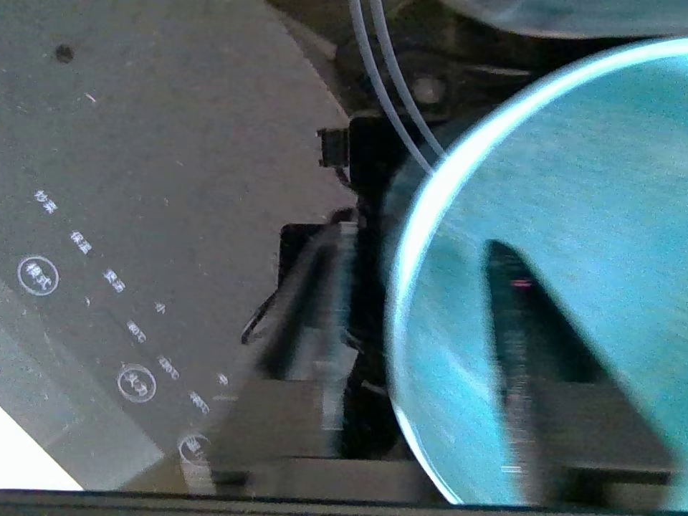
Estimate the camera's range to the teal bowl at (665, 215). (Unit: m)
0.143 m.
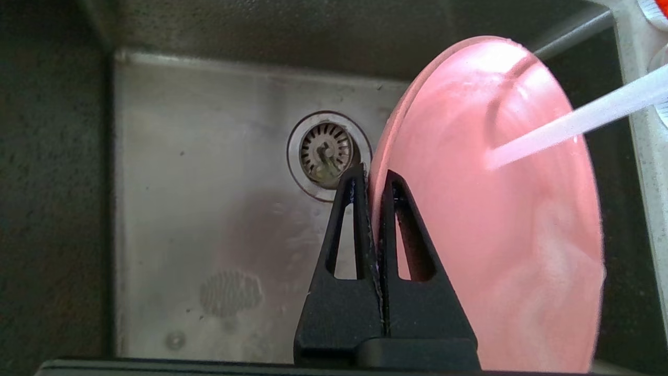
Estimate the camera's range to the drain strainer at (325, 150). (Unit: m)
0.401 m.
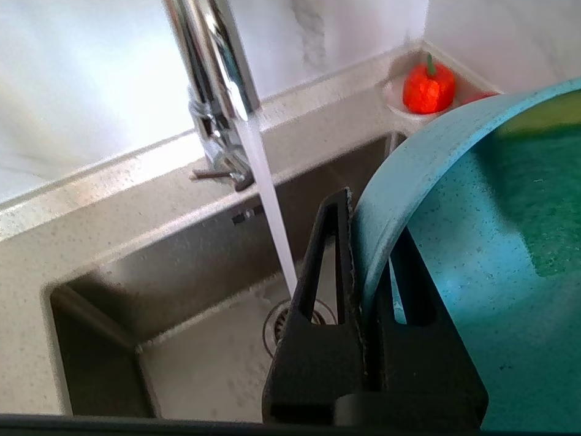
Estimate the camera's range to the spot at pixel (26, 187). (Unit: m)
0.450 m.
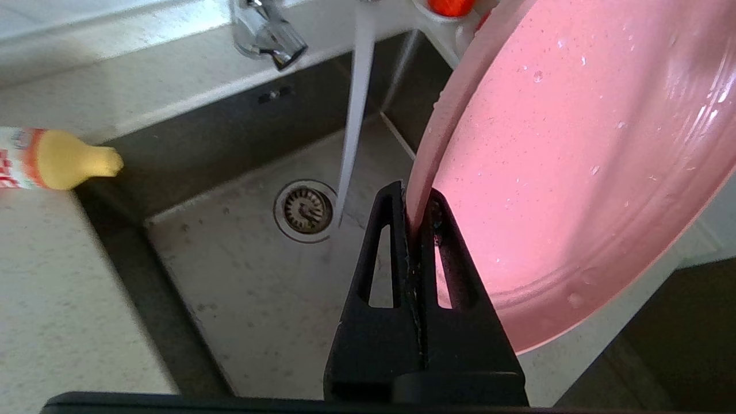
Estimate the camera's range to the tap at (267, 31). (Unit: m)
0.367 m.
